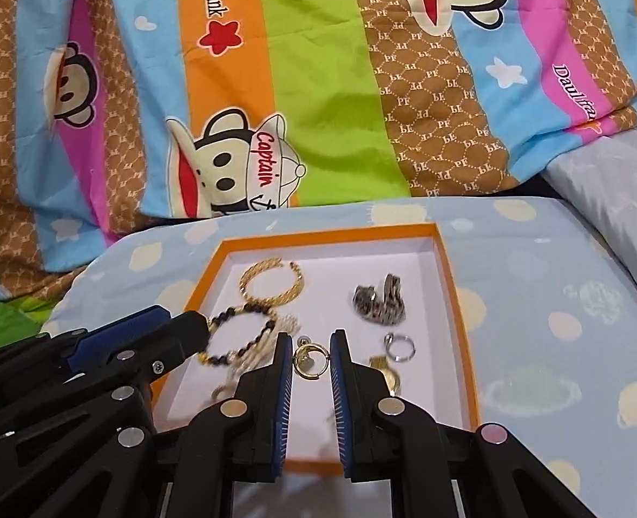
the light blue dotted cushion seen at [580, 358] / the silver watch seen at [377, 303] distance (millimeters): 165
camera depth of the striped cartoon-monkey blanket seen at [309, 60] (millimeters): 426
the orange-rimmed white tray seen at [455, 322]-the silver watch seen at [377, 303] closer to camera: orange-rimmed white tray
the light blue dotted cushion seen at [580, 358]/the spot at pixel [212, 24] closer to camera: light blue dotted cushion seen at [580, 358]
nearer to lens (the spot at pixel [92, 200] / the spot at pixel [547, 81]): spot at pixel [547, 81]
